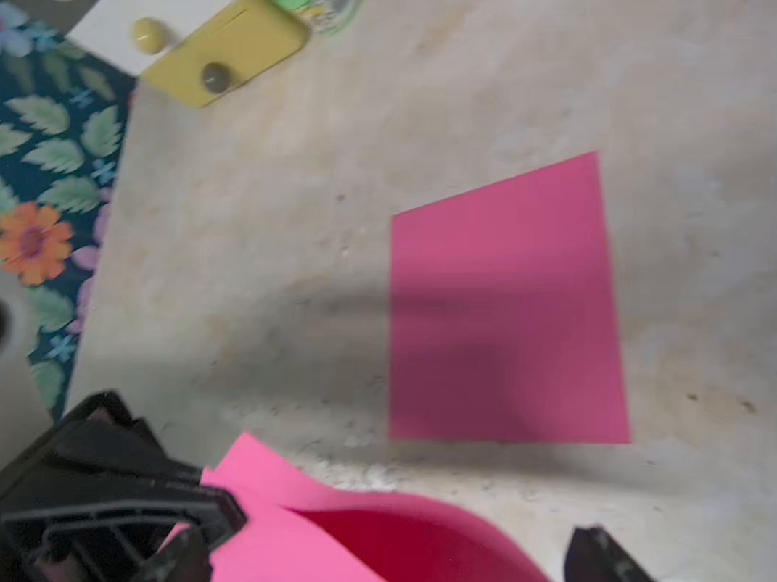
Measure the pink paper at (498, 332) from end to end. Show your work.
Physical size ≈ 14.1 cm
Opposite edges: (482, 188), (511, 441)
Size in the image = √((511 - 482)² + (441 - 188)²) = 255 px
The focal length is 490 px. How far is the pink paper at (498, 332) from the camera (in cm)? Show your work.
Depth = focal length × physical size / size in the image = 490 × 14.1 / 255 = 27.1 cm
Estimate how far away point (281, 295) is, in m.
0.416
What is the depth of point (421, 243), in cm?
33.0
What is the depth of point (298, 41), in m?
0.470
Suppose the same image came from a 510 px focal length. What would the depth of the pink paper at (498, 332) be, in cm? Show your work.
Depth = focal length × physical size / size in the image = 510 × 14.1 / 255 = 28.2 cm
